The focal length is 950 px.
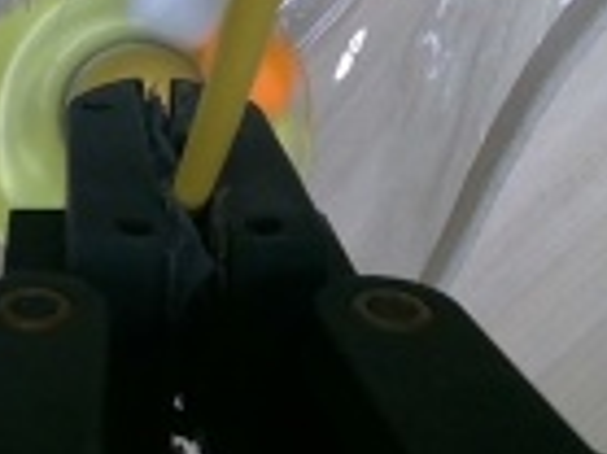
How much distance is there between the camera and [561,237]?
36.4 centimetres

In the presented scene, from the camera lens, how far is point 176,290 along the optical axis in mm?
90

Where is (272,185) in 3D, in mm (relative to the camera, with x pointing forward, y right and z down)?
(99, -3, -4)

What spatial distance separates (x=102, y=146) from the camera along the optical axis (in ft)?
0.371

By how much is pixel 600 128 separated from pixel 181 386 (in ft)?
0.959

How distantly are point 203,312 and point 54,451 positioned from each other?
33 millimetres

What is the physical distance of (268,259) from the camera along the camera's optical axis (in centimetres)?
8.7

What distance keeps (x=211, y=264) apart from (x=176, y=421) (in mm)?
15

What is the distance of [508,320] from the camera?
36.7cm

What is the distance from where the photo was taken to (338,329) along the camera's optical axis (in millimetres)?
76

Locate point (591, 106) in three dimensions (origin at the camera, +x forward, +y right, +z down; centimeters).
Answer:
(35.6, 9.6, -4.3)

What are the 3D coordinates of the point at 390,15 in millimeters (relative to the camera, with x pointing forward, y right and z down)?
(334, 29, -73)

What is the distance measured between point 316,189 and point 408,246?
3.8 centimetres

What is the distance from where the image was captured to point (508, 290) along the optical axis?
0.364 meters

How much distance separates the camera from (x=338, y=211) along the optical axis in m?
0.346

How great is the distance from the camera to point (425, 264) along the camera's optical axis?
1.164ft
